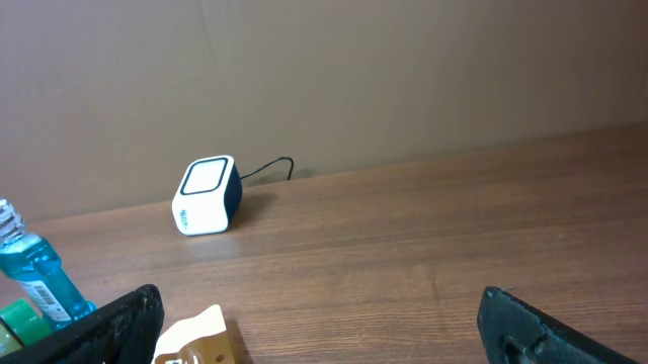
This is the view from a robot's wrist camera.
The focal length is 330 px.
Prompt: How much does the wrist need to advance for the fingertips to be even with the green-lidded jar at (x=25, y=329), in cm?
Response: 16

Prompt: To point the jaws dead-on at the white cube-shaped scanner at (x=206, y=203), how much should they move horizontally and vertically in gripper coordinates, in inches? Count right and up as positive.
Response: -7, -7

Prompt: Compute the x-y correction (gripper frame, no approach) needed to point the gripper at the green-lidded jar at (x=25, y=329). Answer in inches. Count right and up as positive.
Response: -12, -8

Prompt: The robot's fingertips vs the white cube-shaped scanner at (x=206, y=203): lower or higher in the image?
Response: lower

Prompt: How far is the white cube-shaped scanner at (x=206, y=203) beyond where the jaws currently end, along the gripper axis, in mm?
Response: 368

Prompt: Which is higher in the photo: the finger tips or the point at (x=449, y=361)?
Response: the finger tips

